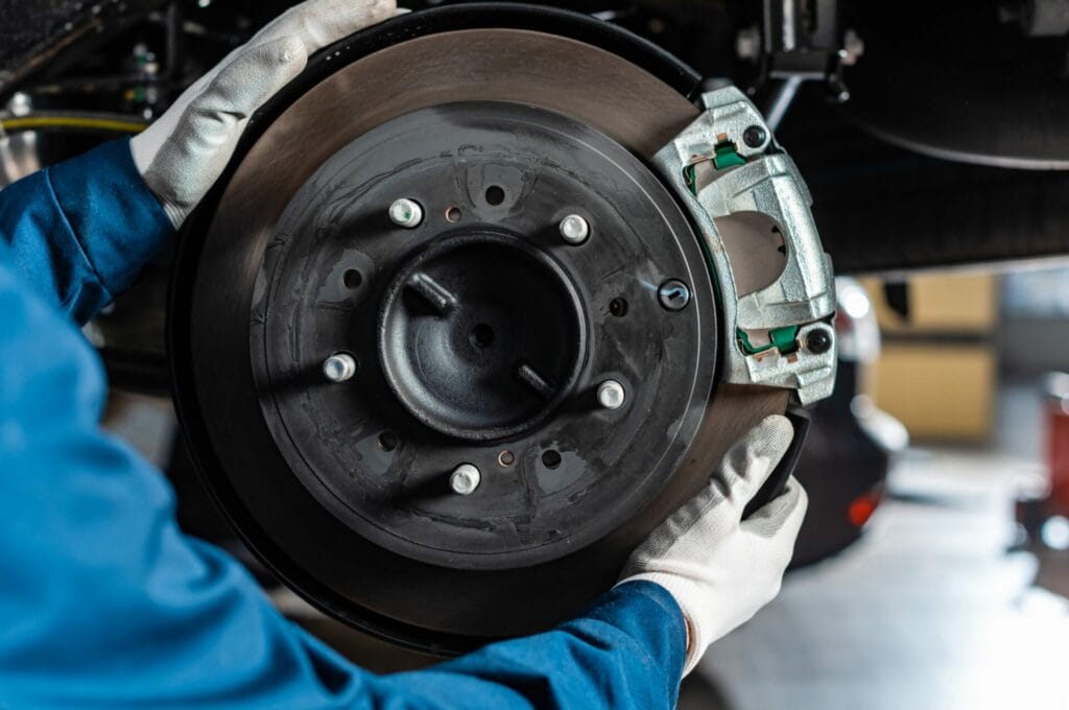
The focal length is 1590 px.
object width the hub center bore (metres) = 0.113
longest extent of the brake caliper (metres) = 0.174
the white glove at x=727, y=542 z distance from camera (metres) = 0.872
